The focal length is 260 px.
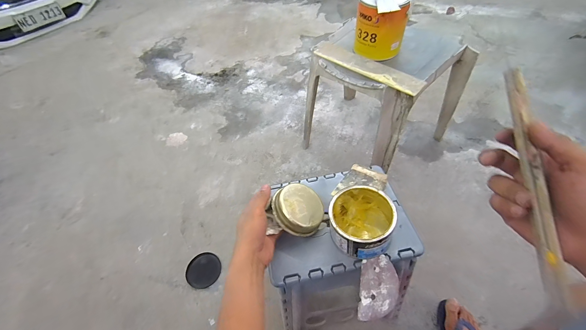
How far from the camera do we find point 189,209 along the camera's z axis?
1037mm

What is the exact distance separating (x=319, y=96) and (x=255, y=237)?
123.9 cm

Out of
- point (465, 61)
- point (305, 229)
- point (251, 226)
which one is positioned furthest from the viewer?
point (465, 61)

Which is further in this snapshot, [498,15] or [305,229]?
[498,15]

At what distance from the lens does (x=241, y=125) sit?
1368 millimetres

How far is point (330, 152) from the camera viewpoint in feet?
3.859

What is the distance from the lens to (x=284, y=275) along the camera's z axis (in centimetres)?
45.1

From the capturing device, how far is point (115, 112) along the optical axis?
5.011 ft

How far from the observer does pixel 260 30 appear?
2.274 meters

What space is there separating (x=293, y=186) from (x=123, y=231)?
2.749 ft

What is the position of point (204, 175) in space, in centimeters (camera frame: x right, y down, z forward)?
(-39.7, 4.8, 114.3)

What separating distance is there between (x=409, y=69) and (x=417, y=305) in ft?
2.342

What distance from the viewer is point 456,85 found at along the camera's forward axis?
0.950 meters

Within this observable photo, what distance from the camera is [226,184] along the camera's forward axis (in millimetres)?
1099

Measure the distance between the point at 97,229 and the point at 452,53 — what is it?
1420 mm

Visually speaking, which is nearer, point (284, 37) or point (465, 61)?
point (465, 61)

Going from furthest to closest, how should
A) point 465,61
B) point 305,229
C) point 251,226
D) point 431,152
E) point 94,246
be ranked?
1. point 431,152
2. point 94,246
3. point 465,61
4. point 305,229
5. point 251,226

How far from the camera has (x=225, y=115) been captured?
144.4cm

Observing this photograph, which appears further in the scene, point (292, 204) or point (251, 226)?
point (292, 204)

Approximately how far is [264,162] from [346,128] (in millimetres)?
442

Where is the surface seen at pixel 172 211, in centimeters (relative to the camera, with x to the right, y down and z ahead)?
(-48.9, 18.7, 103.3)

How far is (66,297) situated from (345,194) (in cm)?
101.5

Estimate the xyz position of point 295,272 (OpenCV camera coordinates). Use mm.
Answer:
(5, 190, 451)
